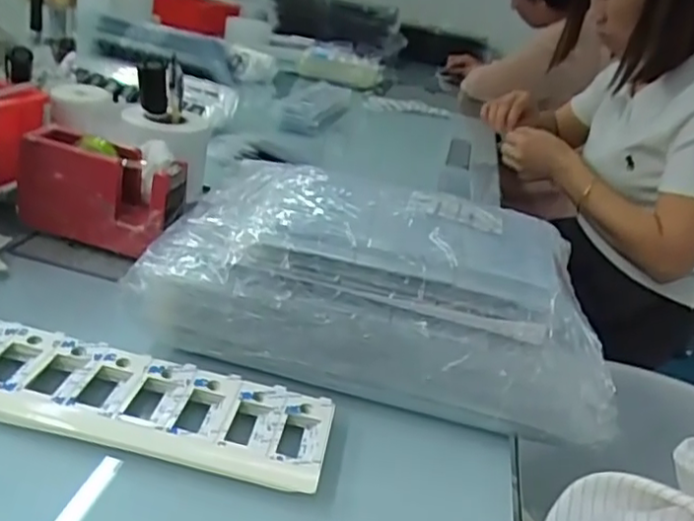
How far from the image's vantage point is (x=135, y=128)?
0.577 m

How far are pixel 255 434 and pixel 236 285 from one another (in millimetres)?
91

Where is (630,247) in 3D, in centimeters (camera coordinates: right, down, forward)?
(40.2, -1.9, 94.7)

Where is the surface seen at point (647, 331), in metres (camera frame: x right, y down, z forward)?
(0.461, 0.109, 1.027)

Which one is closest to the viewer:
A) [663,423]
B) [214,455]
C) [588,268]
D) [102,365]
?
[214,455]

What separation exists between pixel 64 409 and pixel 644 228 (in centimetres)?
84.9

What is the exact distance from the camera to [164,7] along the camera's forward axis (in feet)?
5.977

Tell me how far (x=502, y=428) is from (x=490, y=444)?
1.8cm

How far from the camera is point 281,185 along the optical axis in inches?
18.75

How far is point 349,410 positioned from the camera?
0.411m

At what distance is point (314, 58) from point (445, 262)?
4.085 feet

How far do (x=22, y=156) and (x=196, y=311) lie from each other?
0.774 feet

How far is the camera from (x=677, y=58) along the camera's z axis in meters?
0.940

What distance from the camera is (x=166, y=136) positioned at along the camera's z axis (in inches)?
22.71

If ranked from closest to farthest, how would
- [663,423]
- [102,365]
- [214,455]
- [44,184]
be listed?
[214,455], [102,365], [44,184], [663,423]

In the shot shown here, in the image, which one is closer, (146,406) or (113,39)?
(146,406)

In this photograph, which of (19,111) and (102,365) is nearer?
(102,365)

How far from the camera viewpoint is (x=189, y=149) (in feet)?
2.031

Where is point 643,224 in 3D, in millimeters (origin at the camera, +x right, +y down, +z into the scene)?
(423, -51, 955)

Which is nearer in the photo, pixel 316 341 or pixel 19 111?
pixel 316 341

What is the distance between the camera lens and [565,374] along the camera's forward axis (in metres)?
0.391

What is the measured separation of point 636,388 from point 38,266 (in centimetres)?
80.9

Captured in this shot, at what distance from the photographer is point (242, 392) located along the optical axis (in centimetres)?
38.5
